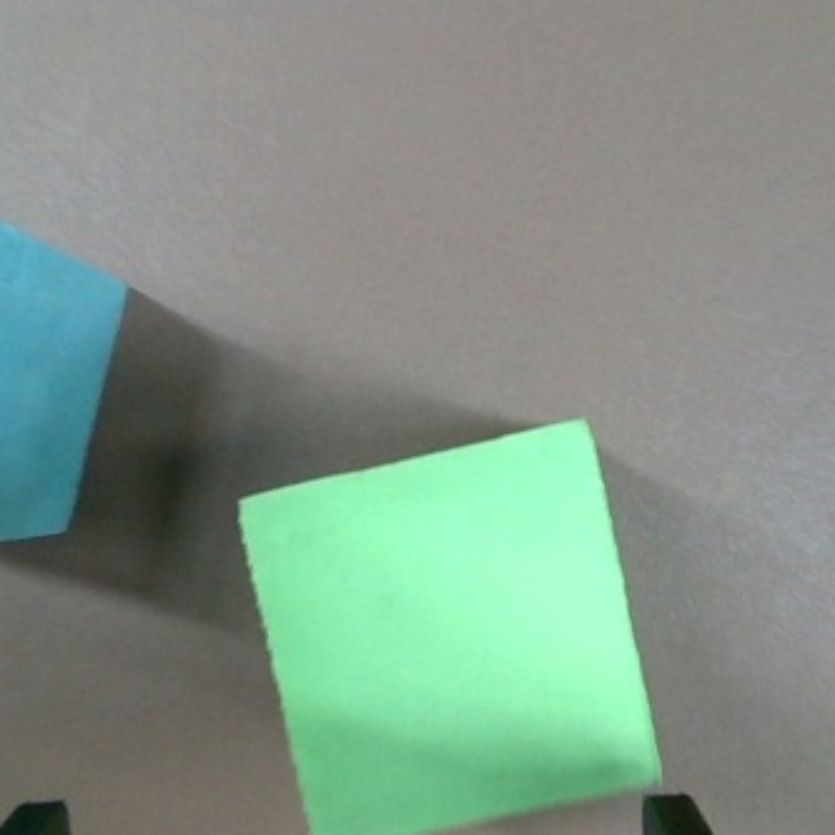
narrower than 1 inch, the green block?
No
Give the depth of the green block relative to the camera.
The range from the camera to the green block is 6.1 inches.
